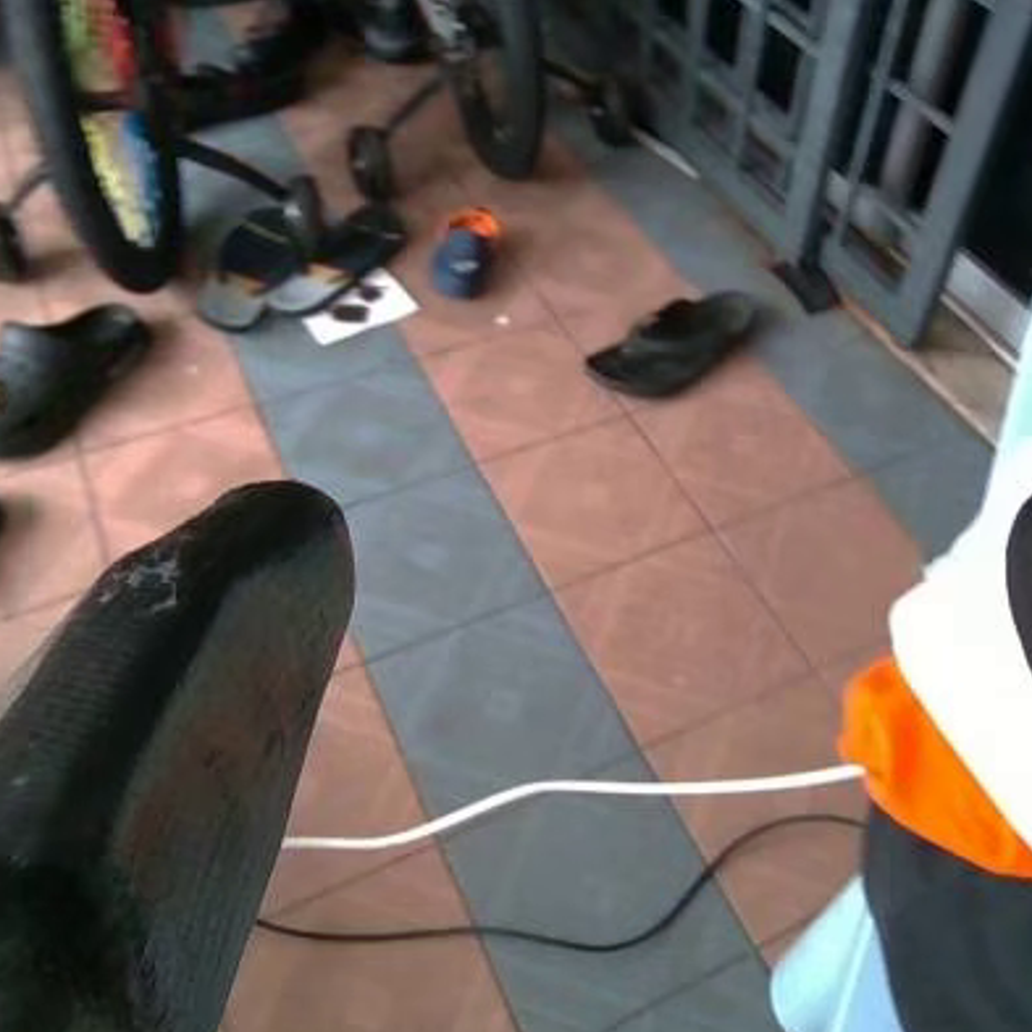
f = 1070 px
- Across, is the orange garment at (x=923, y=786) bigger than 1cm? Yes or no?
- Yes
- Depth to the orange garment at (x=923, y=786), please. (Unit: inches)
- Roughly 11.0in from the viewpoint.
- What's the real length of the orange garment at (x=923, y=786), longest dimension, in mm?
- Roughly 62mm at its longest.
